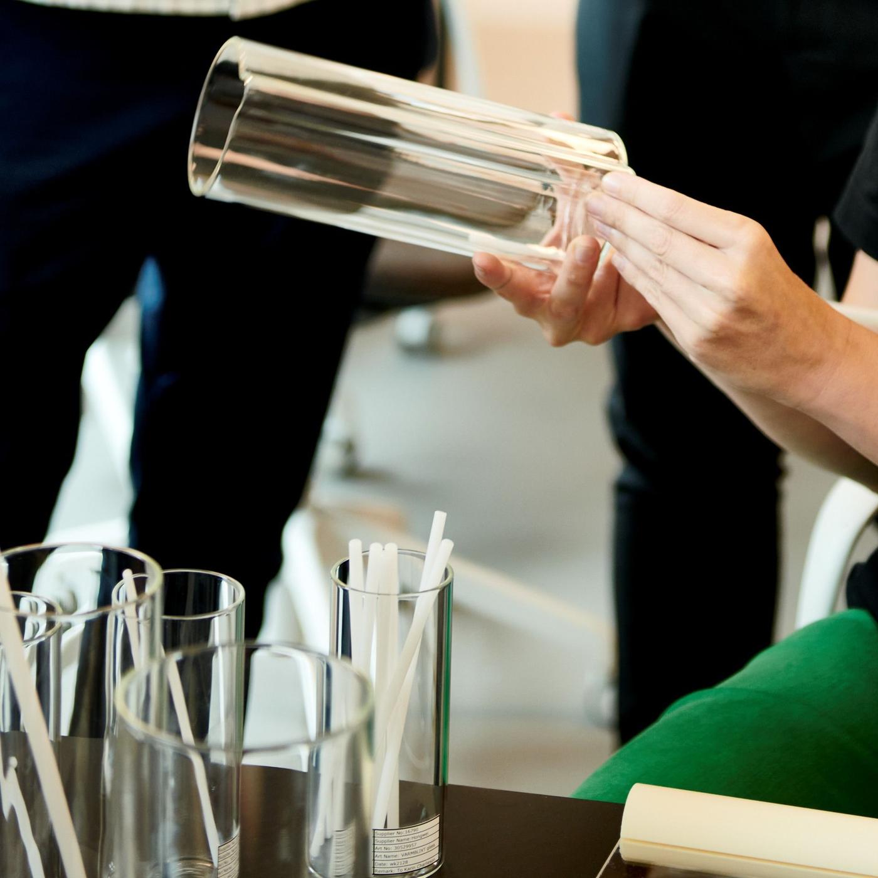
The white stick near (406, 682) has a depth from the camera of 90 centimetres.
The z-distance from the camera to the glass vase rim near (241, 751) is 75 centimetres.
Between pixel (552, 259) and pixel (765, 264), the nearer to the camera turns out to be pixel (765, 264).
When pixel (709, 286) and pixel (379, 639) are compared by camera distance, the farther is pixel (709, 286).
